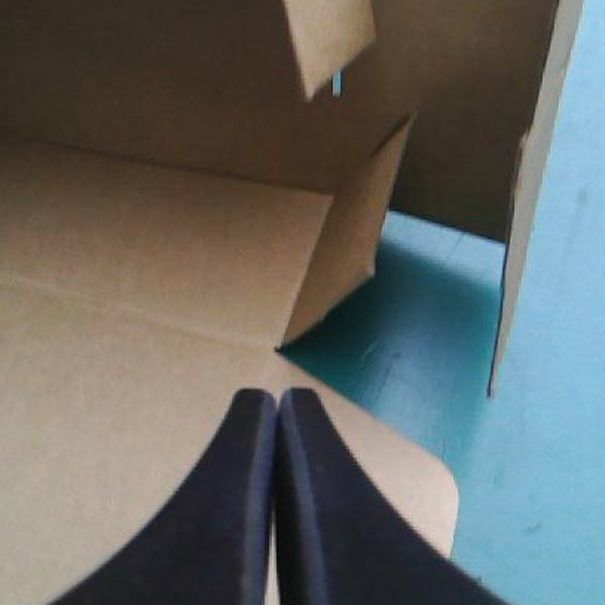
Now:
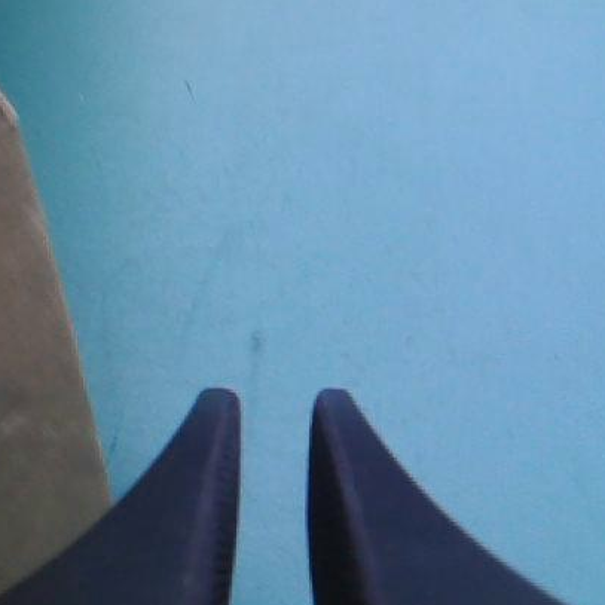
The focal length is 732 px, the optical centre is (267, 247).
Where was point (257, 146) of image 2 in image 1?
[600, 77]
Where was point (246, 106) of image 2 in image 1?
[592, 51]
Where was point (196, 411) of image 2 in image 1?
on the gripper
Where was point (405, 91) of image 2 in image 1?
out of view
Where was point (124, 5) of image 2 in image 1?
out of view
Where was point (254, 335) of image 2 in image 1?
[583, 196]
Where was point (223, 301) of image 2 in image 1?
[559, 171]
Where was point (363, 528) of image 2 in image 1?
on the gripper
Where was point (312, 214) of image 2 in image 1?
out of view
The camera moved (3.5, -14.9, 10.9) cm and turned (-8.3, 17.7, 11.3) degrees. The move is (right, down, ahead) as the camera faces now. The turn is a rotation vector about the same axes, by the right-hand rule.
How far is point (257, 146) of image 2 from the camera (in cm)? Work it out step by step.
In image 1: (600, 77)
Lens distortion: small
Without the rotation = (600, 77) rotated by (8.3, -17.7, -11.3) degrees = (317, -60)
Parallax in y = -60 - 146 = -206 px
Pixels from centre = -60 - 247 = -307 px
Depth = (focal length * move down - pixels from centre * move ahead) / parallax = (732 * (-14.9) - (-307) * 10.9) / (-206) = (-10906.8 - (-3346.3)) / (-206) = -7560.5 / (-206) = 36.7 cm
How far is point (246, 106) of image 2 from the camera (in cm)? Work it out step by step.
In image 1: (592, 51)
Lens distortion: small
Without the rotation = (592, 51) rotated by (8.3, -17.7, -11.3) degrees = (306, -86)
Parallax in y = -86 - 106 = -192 px
Pixels from centre = -86 - 247 = -333 px
Depth = (focal length * move down - pixels from centre * move ahead) / parallax = (732 * (-14.9) - (-333) * 10.9) / (-192) = (-10906.8 - (-3629.7)) / (-192) = -7277.1 / (-192) = 37.9 cm
